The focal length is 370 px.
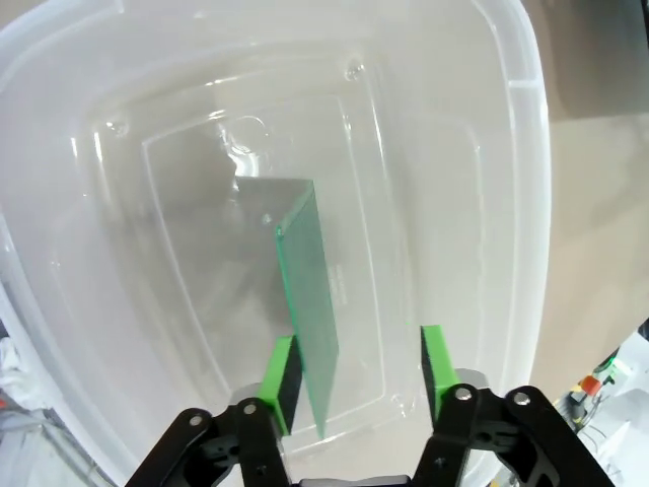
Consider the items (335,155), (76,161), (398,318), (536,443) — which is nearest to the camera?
(536,443)

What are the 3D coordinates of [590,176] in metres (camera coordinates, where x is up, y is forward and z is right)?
(0.075, 0.303, 0.273)

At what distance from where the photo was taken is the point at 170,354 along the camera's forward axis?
0.214 metres

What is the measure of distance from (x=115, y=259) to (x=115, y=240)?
11 millimetres

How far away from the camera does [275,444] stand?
92 mm

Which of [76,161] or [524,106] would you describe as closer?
[524,106]

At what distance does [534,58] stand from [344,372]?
0.775 feet

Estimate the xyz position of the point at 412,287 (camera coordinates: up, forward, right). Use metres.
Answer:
(-0.028, 0.259, 0.063)

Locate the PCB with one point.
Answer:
[309,305]

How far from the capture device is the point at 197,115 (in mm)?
178

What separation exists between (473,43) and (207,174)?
147 mm

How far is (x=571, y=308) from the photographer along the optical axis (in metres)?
0.358

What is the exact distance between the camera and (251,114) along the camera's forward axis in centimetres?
18.8

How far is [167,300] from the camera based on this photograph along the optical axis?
0.204 m

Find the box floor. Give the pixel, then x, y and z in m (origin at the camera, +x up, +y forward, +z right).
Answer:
(184, 255), at (-0.003, 0.199, -0.080)

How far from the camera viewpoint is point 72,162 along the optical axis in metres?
0.161

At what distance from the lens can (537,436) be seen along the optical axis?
0.080 metres

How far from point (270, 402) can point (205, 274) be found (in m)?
0.114

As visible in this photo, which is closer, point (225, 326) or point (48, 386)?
point (48, 386)
